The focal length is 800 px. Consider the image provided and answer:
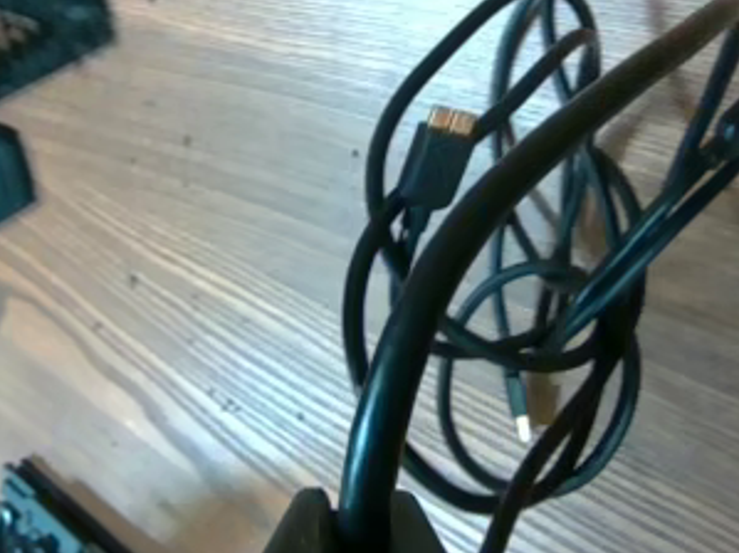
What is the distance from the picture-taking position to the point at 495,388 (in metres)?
0.381

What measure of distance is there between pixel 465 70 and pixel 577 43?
7.6 centimetres

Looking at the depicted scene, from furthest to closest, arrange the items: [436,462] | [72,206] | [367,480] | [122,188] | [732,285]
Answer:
[72,206] → [122,188] → [436,462] → [732,285] → [367,480]

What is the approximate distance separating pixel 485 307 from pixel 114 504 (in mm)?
338

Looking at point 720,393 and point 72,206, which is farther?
point 72,206

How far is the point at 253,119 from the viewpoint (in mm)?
466

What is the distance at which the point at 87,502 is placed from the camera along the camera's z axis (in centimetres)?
59.5

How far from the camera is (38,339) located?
62.2 cm

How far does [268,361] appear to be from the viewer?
0.472 metres

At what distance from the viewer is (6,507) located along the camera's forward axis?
62.5 centimetres

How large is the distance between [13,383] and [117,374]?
144 millimetres

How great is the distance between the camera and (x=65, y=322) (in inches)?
23.49

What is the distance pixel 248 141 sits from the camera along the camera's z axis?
469 millimetres

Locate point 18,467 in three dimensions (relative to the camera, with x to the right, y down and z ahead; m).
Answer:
(-0.275, 0.150, 0.632)

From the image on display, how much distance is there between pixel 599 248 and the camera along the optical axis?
34.4cm

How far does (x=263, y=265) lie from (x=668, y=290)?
0.231 m

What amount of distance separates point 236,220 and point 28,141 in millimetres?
238

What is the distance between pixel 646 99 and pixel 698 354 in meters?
0.106

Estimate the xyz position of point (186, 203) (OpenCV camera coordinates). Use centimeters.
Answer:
(-11.6, -4.7, 50.6)

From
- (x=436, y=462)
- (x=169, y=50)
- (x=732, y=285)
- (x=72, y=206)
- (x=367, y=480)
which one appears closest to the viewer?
(x=367, y=480)

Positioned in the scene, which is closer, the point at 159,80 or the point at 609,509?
the point at 609,509

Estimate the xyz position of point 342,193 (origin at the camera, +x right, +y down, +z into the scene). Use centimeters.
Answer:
(-1.5, -4.5, 43.0)
